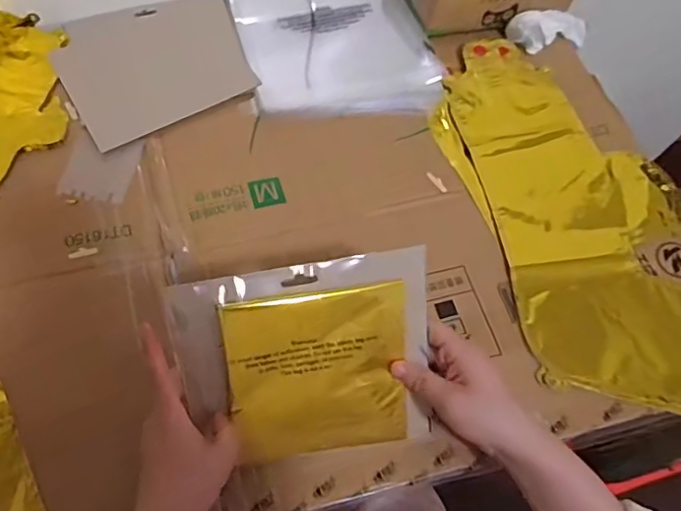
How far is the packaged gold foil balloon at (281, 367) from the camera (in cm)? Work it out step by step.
Edges: (182, 377), (427, 335)
Physical size: about 19.4 cm
Size in the image = sqrt((427 - 182)^2 + (377 - 335)^2) = 249 px
Focal length: about 550 px
Depth = focal length * physical size / size in the image = 550 * 19.4 / 249 = 42.9 cm
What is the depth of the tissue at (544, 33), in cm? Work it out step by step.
Edges: (504, 33), (586, 30)
Physical size: about 9.6 cm
Size in the image = sqrt((586 - 504)^2 + (33 - 30)^2) = 82 px
Depth = focal length * physical size / size in the image = 550 * 9.6 / 82 = 64.4 cm
